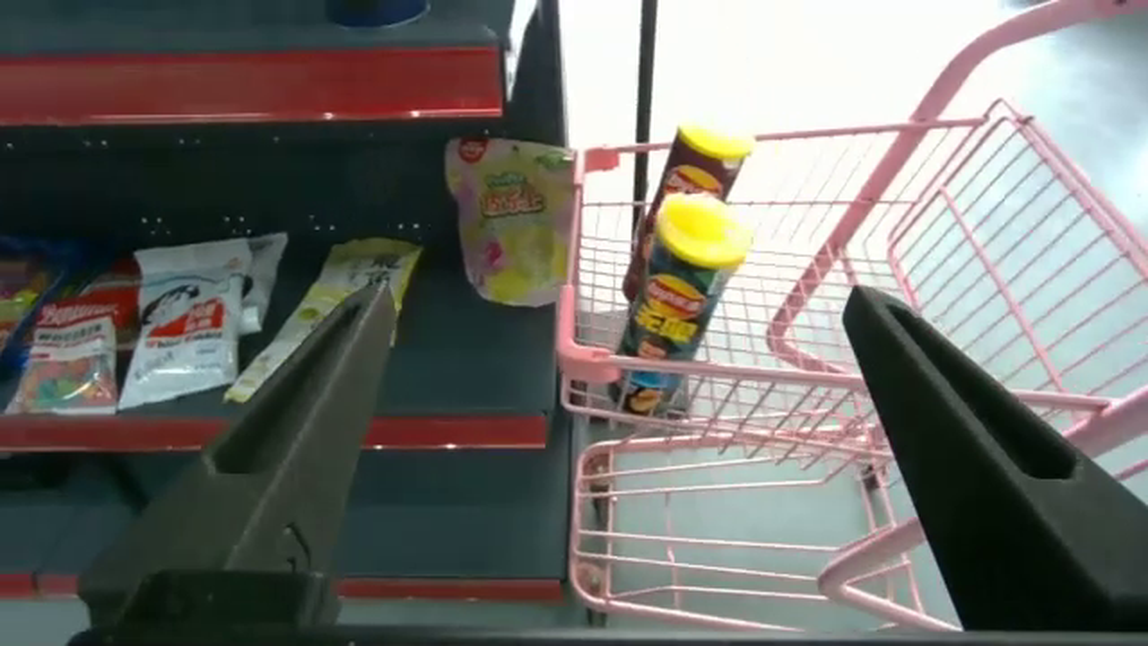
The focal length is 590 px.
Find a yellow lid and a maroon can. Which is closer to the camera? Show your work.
Yellow lid: pixel (704, 234), depth ≈ 40.3 cm
Maroon can: pixel (707, 151), depth ≈ 49.8 cm
Compare the depths: 40.3 < 49.8
Answer: yellow lid
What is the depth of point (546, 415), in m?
0.67
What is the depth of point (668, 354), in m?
0.47
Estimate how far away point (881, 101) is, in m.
2.24
